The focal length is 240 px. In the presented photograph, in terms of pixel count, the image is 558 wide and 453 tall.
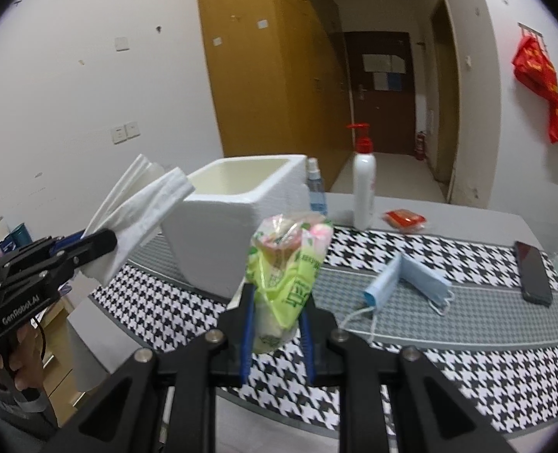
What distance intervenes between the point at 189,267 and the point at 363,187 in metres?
0.32

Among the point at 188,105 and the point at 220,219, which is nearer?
the point at 220,219

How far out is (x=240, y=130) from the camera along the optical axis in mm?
1574

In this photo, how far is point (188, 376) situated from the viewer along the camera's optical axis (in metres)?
0.06

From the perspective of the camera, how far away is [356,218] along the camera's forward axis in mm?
432

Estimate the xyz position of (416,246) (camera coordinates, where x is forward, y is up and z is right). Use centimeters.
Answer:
(37.1, -3.6, 24.5)

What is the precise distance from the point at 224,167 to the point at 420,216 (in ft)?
1.25

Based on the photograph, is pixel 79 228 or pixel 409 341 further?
pixel 79 228

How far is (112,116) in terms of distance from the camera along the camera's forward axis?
87.6cm

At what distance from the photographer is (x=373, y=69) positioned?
282.7 centimetres

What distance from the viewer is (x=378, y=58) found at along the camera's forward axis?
2.69 metres

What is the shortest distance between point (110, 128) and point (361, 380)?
4.309 ft

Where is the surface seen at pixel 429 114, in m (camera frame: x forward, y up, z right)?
(2.531, 1.572, 2.103)

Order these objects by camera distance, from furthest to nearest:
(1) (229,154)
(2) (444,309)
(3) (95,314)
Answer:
(1) (229,154) → (3) (95,314) → (2) (444,309)

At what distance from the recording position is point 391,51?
99.59 inches

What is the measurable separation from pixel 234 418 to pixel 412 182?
2813mm

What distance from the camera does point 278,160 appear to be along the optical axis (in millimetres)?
364

